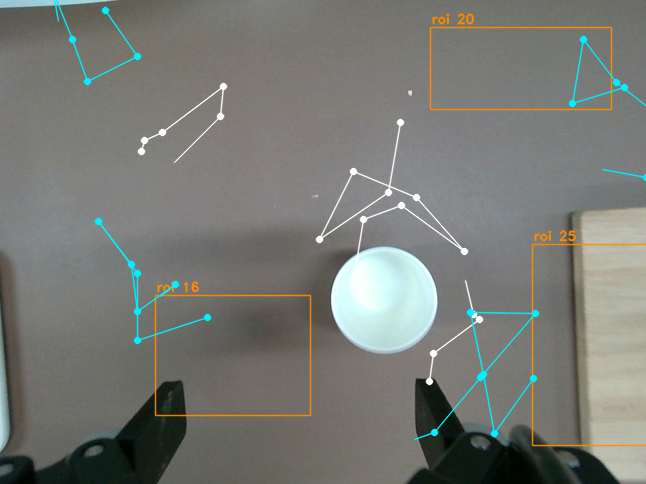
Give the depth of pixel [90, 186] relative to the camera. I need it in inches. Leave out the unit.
15.0
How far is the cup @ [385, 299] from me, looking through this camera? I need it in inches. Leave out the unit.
13.6
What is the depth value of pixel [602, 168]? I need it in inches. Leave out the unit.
13.5
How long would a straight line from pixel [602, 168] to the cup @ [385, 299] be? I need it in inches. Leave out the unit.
8.9
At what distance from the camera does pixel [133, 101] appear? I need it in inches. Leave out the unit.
14.7
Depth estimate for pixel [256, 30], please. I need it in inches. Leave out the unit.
14.2
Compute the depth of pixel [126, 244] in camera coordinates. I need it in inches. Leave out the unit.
15.0
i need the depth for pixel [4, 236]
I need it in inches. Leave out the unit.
15.3
